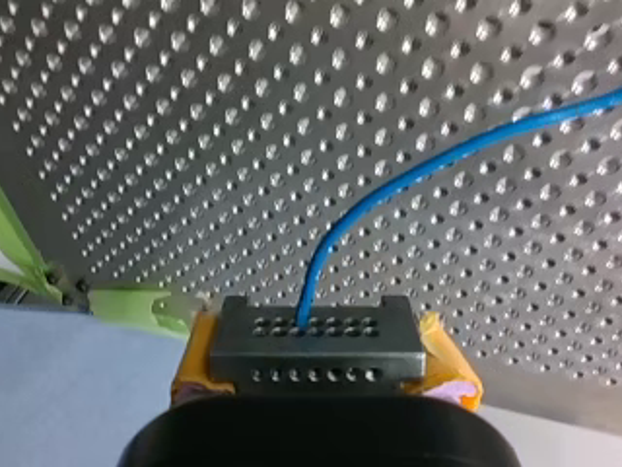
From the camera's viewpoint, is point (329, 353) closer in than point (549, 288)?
Yes.

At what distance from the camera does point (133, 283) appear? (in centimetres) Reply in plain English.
Measured from the camera, point (133, 283) is 46.6cm away.

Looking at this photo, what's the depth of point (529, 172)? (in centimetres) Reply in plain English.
The camera is separated from point (529, 172) by 27.7cm.

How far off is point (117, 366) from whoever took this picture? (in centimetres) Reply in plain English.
The distance from the camera to point (117, 366) is 57.8cm.

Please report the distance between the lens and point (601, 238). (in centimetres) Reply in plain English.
Point (601, 238) lies at roughly 29.2cm from the camera.

